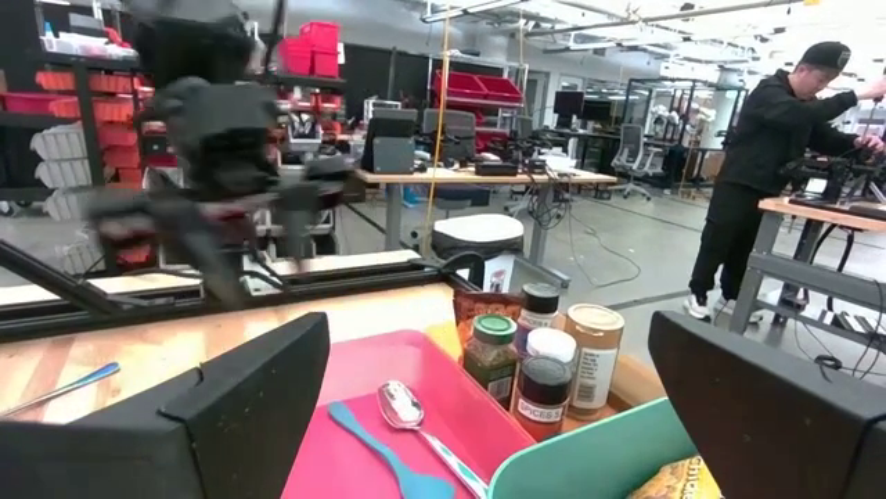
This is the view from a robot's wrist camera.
1. how far ahead of the gripper tips is the pink tray @ (339, 471) along its axis
No need to be exact.
That'd be 20 cm.
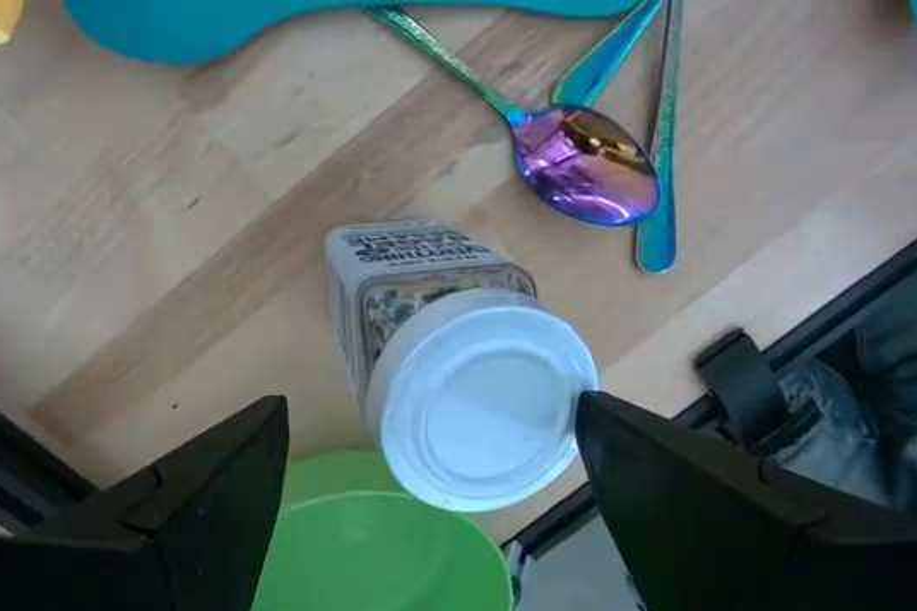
2. how far ahead of the gripper tips is the silver-lidded seasoning jar @ (401, 262) along its axis
No need to be exact.
That'd be 4 cm.
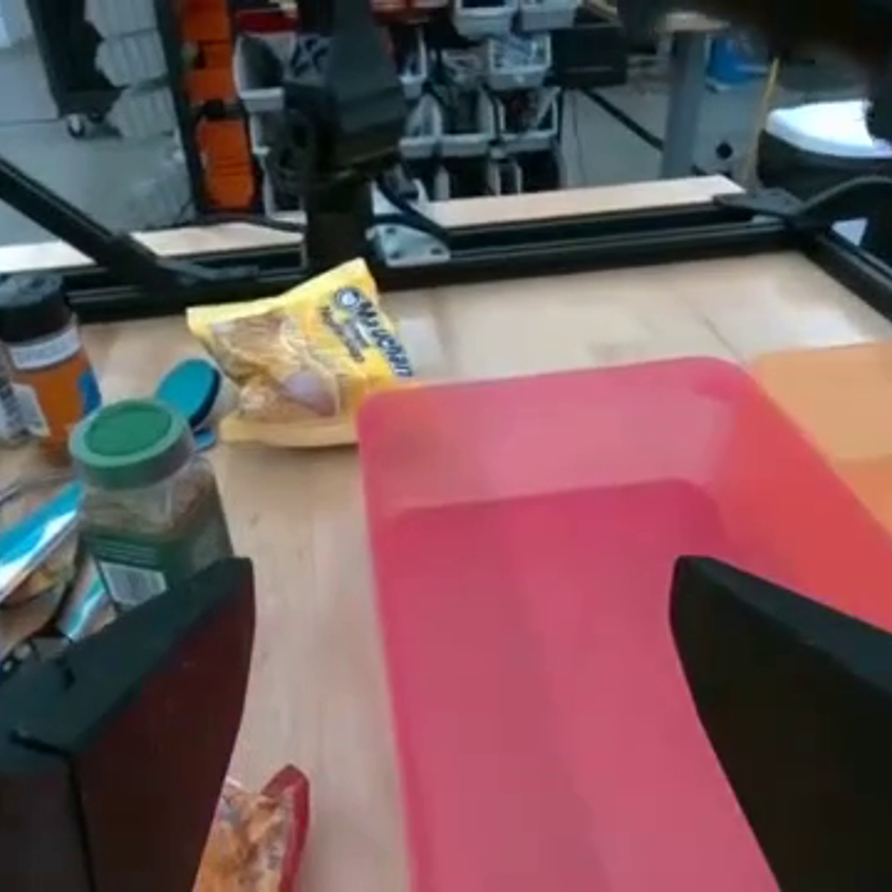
3. how far ahead of the gripper tips is the green-lidded jar @ (157, 536) along its axis
No need to be exact.
That'd be 18 cm.
